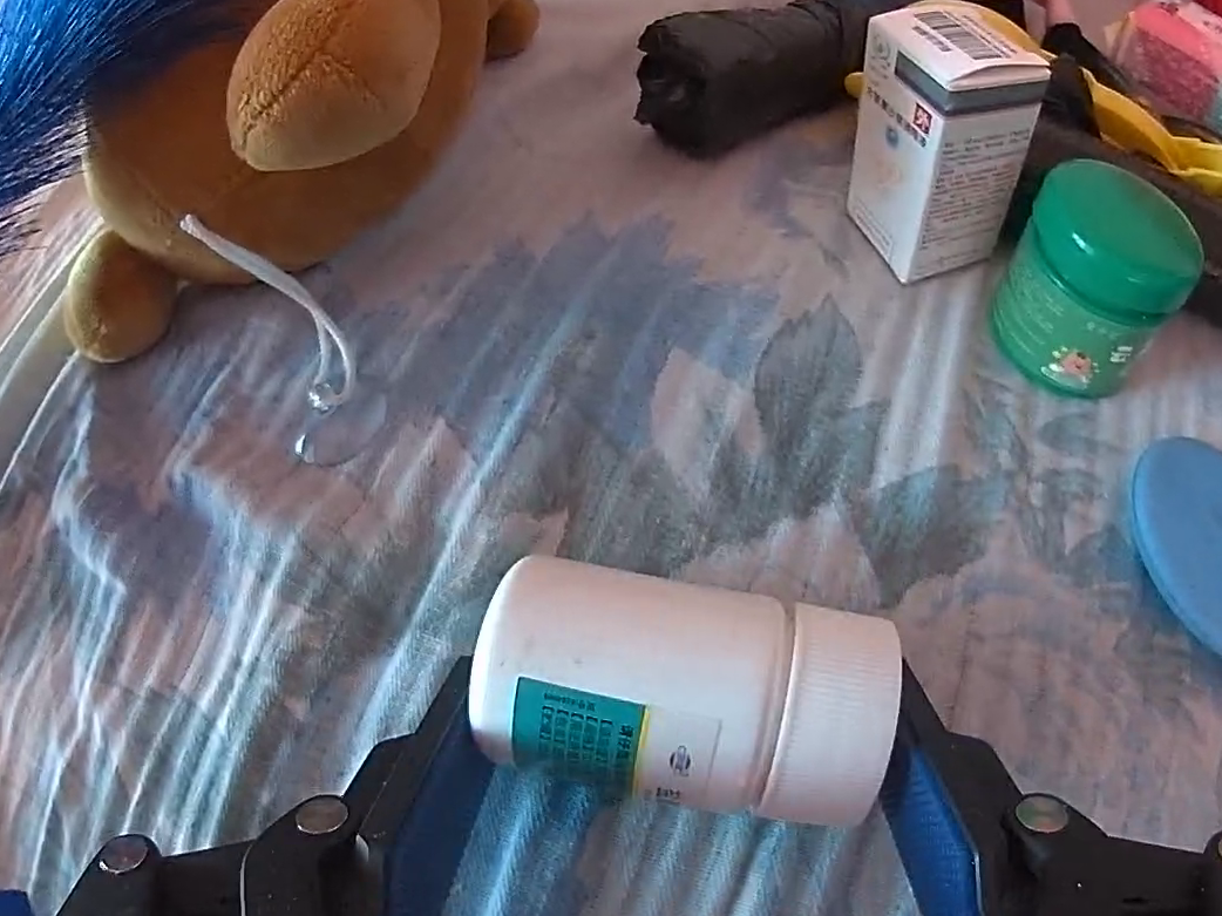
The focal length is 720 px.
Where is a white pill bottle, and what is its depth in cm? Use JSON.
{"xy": [684, 689], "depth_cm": 8.9}
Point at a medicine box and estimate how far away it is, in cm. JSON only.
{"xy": [941, 138], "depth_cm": 12.9}
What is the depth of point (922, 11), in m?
0.129
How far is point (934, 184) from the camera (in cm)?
14.0
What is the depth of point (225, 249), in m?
0.131
